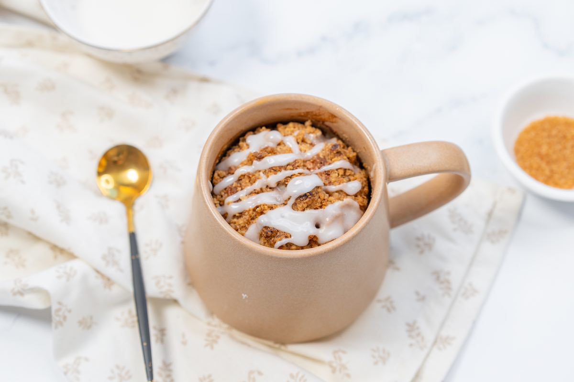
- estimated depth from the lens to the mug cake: 40.6 centimetres
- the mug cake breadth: 6.8 centimetres
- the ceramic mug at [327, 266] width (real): 10.3 centimetres
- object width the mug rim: 7.8 centimetres
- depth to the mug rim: 38.9 centimetres
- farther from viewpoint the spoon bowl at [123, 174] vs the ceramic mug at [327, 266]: the spoon bowl
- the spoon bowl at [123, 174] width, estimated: 2.8 centimetres
